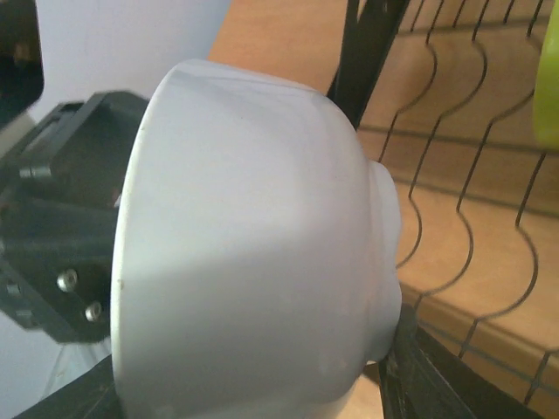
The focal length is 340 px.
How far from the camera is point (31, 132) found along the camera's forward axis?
0.502 ft

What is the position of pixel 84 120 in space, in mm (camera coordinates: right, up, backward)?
(-85, 38, -150)

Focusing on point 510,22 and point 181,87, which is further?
point 510,22

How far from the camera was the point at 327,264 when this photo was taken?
6.8cm

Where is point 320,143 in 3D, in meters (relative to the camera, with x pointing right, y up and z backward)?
(0.010, 0.014, -0.077)

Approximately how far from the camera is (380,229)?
0.259 feet

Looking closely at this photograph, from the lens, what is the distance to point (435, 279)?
24.0 centimetres

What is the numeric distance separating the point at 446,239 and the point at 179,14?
1.816ft

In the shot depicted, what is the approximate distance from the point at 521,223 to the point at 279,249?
21.3 centimetres

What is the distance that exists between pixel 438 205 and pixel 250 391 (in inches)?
8.84

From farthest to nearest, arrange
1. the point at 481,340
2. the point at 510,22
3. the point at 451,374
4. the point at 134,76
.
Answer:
1. the point at 134,76
2. the point at 510,22
3. the point at 481,340
4. the point at 451,374

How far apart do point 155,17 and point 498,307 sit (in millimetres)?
600

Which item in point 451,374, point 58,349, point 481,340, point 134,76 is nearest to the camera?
point 451,374

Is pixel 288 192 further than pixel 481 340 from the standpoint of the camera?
No

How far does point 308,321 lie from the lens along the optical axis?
0.07m

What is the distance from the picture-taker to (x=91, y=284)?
0.13 m

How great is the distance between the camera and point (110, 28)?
1.688 ft

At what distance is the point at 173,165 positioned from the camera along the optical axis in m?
0.06

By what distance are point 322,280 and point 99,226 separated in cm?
8.6

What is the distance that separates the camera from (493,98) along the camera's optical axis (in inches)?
9.49

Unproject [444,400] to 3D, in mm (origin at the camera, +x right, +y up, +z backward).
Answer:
(30, -34, -60)

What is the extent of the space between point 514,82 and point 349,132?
218mm

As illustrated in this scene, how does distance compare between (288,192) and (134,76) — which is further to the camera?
(134,76)
